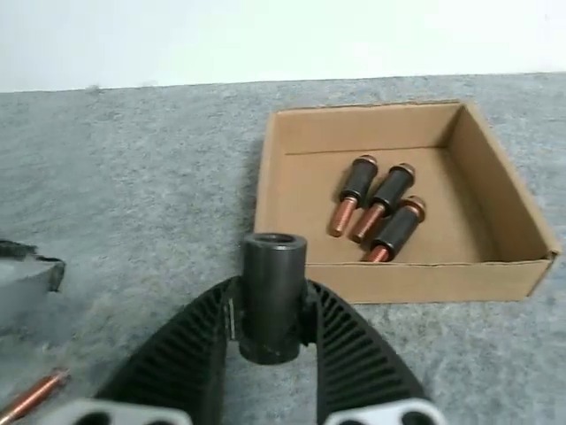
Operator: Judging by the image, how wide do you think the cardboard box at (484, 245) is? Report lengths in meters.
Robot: Approximately 0.161 meters.
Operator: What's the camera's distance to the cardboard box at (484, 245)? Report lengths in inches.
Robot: Approximately 10.2 inches.
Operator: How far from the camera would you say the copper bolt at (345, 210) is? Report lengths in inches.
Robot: Approximately 10.8 inches.
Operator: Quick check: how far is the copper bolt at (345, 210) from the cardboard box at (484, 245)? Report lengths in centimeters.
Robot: Approximately 9.2 centimeters.
